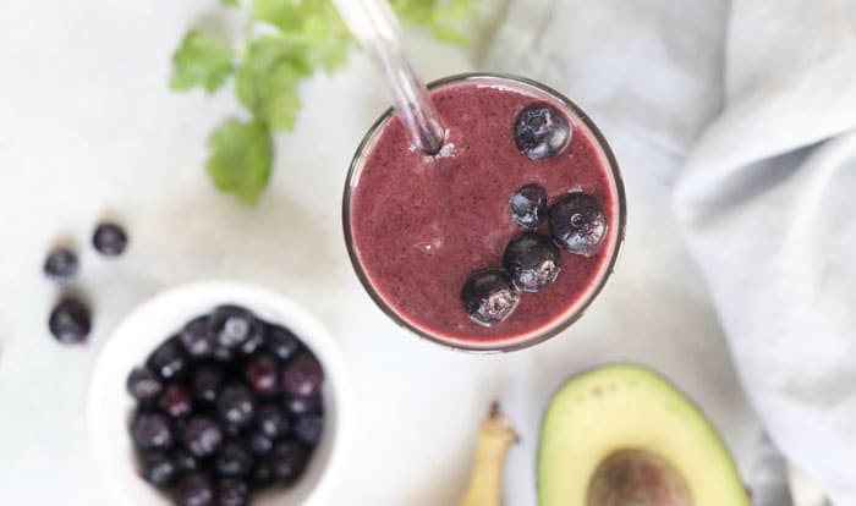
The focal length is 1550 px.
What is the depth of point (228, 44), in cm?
50.0
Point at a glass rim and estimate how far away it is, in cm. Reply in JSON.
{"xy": [538, 334], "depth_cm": 42.1}
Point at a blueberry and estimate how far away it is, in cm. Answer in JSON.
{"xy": [577, 224], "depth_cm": 40.7}
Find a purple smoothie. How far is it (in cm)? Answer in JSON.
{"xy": [472, 214], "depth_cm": 41.5}
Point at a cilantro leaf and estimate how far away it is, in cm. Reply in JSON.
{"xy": [273, 81], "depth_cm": 48.8}
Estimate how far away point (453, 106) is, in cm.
42.0
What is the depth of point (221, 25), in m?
0.501
